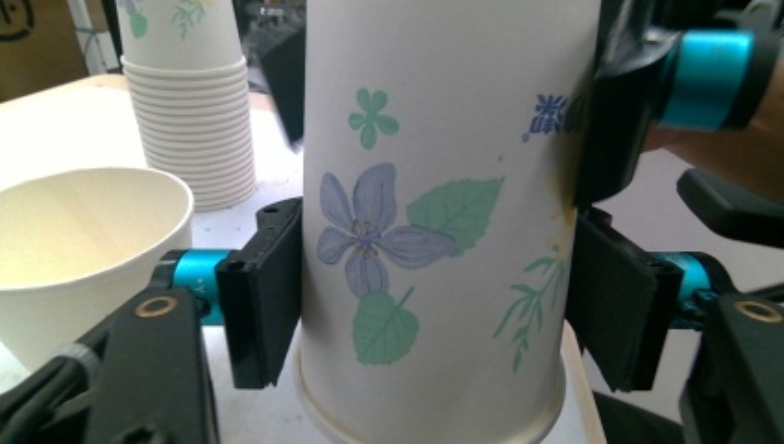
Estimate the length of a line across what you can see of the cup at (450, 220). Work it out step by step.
True size ≈ 5.1 cm
Edge pixels: (302, 217), (571, 224)
Size in the image = √((571 - 302)² + (224 - 217)²) = 269 px
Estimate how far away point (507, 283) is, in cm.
6.9
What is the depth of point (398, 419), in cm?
7.6
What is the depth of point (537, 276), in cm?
7.1
